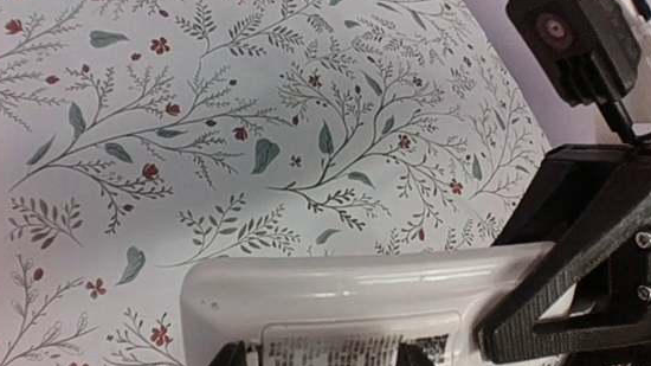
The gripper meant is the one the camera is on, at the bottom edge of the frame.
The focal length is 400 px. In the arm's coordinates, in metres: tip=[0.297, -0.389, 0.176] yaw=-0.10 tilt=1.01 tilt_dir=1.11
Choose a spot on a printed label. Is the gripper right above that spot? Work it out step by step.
Printed label: pixel (334, 357)
Spot straight below the gripper: (314, 364)
Error right in the image ≈ 0.006 m
Error up in the image ≈ 0.002 m
Image right, in the arm's axes = (cos(yaw), sin(yaw)) = (cos(-0.10), sin(-0.10)) = (0.995, -0.100)
Image up, in the arm's axes = (-sin(yaw), cos(yaw)) = (0.100, 0.995)
Move = error right × image right + error up × image up = 0.006 × (0.995, -0.100) + 0.002 × (0.100, 0.995) = (0.006, 0.001) m
Target = tip + move = (0.297, -0.389) + (0.006, 0.001) = (0.303, -0.388) m
Distance to move = √(0.006² + 0.001²) = 0.006 m
Lined up (within 0.02 m)? 0.006 < 0.02, so yes
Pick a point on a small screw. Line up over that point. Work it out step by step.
Small screw: pixel (645, 238)
Spot straight below the gripper: (314, 364)
Error right in the image ≈ 0.092 m
Error up in the image ≈ 0.027 m
Image right, in the arm's axes = (cos(yaw), sin(yaw)) = (cos(-0.10), sin(-0.10)) = (0.995, -0.100)
Image up, in the arm's axes = (-sin(yaw), cos(yaw)) = (0.100, 0.995)
Move = error right × image right + error up × image up = 0.092 × (0.995, -0.100) + 0.027 × (0.100, 0.995) = (0.094, 0.018) m
Target = tip + move = (0.297, -0.389) + (0.094, 0.018) = (0.391, -0.371) m
Distance to move = √(0.094² + 0.018²) = 0.096 m
Lined up before moving (within 0.02 m)? 0.096 ≥ 0.02, so no
